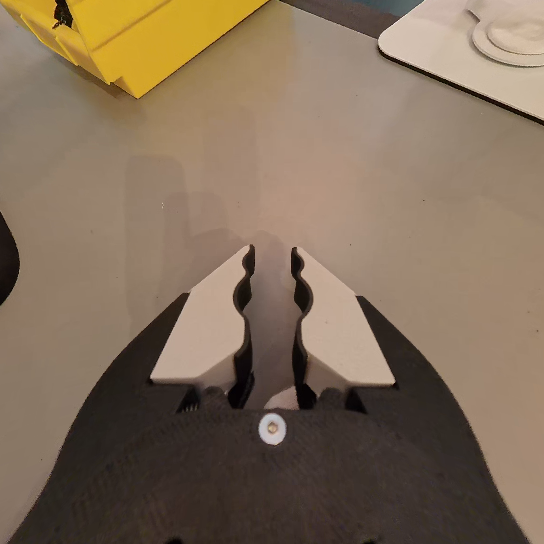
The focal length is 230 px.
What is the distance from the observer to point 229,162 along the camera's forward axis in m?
0.208

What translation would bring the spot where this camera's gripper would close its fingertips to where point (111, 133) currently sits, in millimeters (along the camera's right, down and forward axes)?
(-167, -129, 84)

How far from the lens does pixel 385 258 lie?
0.534 ft

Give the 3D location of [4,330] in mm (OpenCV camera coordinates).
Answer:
(-199, 43, 169)

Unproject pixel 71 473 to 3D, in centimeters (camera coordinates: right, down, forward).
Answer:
(-4.0, 4.1, 4.6)

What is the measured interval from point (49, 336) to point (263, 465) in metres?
0.200

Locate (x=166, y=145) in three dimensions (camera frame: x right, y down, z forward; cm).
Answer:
(-10.3, -12.4, 22.3)

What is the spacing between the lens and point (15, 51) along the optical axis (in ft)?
1.024

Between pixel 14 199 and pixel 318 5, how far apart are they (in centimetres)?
40.5

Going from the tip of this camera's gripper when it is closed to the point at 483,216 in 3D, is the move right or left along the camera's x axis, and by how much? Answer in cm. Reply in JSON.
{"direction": "right", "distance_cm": 15.3}

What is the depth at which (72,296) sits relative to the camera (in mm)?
175

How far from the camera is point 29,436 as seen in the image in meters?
0.143

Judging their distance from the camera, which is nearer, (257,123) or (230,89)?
(257,123)

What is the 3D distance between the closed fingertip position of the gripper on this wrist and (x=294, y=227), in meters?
0.037

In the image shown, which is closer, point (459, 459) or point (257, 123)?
point (459, 459)

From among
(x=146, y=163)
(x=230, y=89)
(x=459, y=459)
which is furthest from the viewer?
(x=230, y=89)

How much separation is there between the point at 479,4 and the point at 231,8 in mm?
266

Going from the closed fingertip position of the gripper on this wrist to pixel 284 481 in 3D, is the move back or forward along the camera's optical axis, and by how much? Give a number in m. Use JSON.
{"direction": "back", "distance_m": 0.110}

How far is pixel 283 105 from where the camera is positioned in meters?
0.228

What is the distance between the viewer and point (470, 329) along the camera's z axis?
0.141 meters

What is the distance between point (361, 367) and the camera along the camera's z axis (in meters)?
0.067

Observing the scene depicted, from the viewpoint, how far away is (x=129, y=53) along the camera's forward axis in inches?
8.56

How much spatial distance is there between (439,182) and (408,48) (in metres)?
0.167

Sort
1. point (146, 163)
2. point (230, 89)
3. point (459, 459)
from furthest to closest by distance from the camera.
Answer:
1. point (230, 89)
2. point (146, 163)
3. point (459, 459)

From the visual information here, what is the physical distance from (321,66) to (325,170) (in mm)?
140

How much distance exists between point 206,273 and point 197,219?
0.164ft

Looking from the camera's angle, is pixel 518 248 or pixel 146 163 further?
pixel 146 163
